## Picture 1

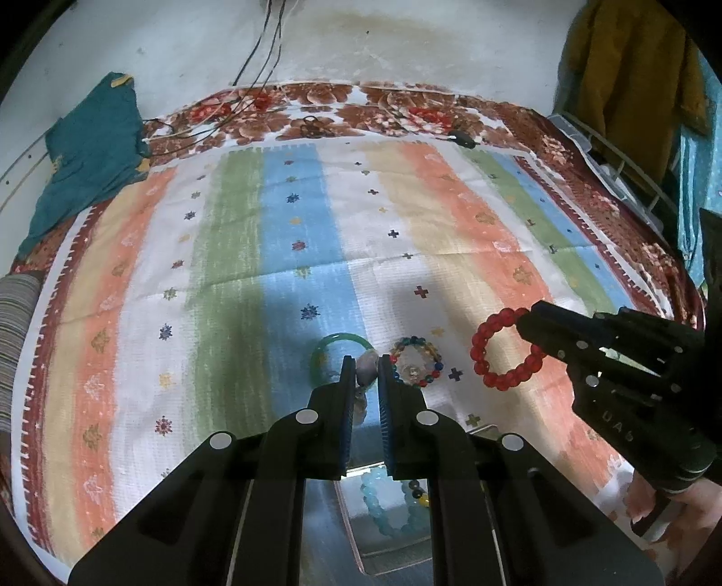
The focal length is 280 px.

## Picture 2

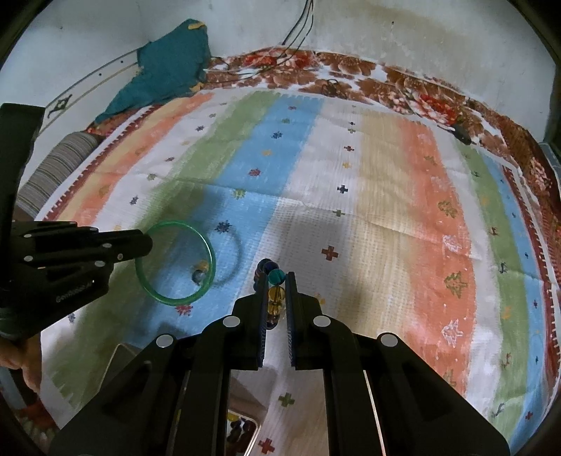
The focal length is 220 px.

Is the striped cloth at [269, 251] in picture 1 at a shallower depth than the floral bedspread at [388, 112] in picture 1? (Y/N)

Y

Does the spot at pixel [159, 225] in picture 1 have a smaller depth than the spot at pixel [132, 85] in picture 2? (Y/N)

Y

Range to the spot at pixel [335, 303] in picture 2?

8.5 inches

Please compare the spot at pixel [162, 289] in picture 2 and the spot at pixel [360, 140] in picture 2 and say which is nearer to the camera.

The spot at pixel [162, 289] in picture 2

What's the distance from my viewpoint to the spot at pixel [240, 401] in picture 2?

6.4 inches

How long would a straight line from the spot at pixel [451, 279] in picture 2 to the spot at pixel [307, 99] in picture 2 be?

20.8 inches

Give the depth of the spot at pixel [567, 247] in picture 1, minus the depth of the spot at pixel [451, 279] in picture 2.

10.1 inches

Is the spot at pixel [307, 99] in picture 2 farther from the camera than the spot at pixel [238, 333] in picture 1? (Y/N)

Y

